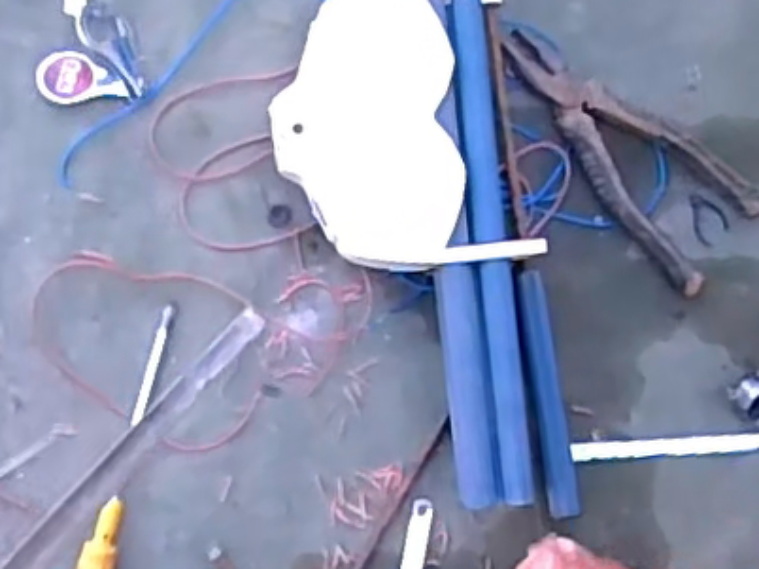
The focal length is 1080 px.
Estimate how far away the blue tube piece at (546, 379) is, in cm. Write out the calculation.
Opposite edges: (529, 270), (566, 518)
Real span ~ 13.0 cm
Span in pixels = sqrt((566 - 529)**2 + (518 - 270)**2) = 251 px
Distance from the camera = focal length * real span / span in pixels = 1080 * 13.0 / 251 = 55.9 cm
